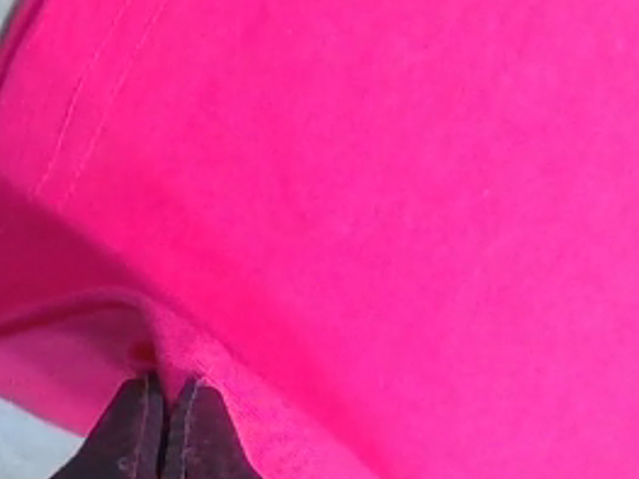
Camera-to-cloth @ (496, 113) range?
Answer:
240 millimeters
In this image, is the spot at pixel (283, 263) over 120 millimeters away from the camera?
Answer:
yes
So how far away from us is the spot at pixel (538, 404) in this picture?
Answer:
308 millimeters
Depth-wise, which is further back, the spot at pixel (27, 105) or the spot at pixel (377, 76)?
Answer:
the spot at pixel (377, 76)
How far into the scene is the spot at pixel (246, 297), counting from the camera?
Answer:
220 millimeters
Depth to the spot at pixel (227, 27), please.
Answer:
190 millimeters
